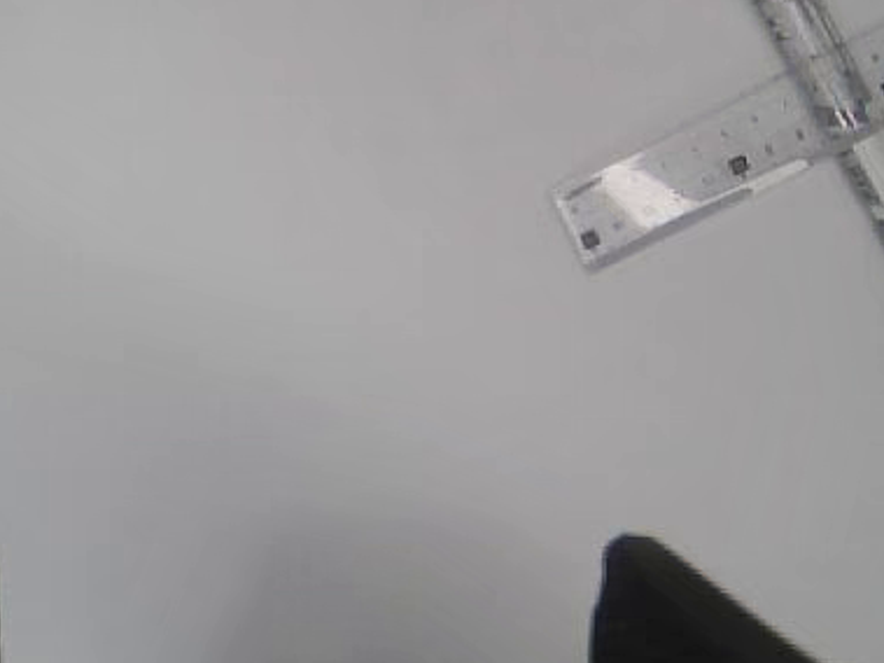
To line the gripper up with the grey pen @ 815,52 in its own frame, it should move 160 millimeters to the right and 23 millimeters up.
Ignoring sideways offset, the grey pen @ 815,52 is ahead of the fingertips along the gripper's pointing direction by 258 millimeters.
